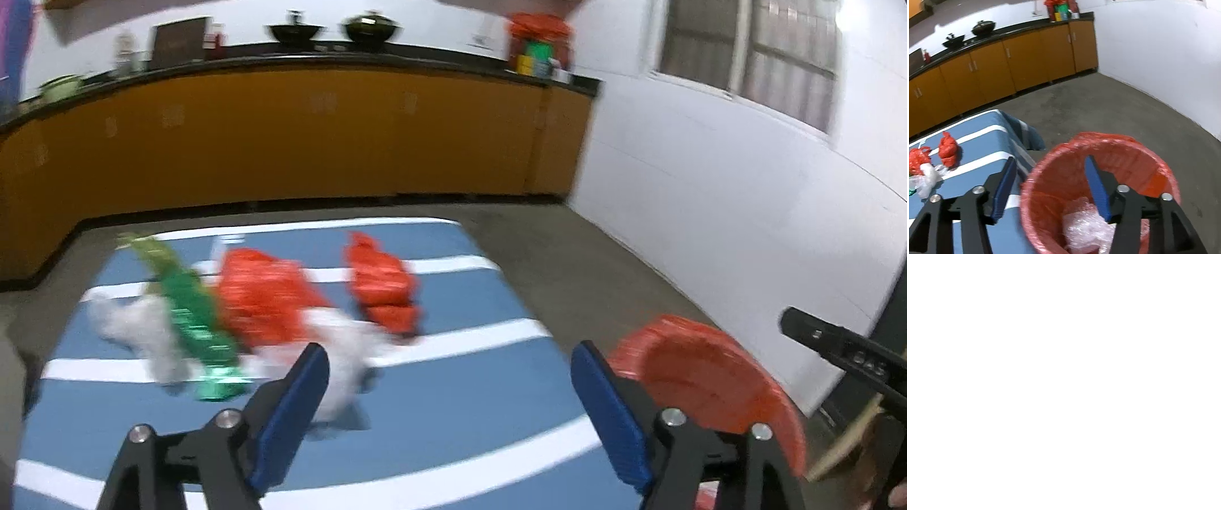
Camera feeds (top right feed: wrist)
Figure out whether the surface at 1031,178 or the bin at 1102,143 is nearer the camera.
The surface at 1031,178
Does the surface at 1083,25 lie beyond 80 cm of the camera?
Yep
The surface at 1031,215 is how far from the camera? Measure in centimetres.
21.8 cm
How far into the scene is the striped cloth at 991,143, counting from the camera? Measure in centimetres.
37.9 cm
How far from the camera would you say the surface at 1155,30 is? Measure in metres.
0.995 m
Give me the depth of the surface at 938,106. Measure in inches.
52.7 in
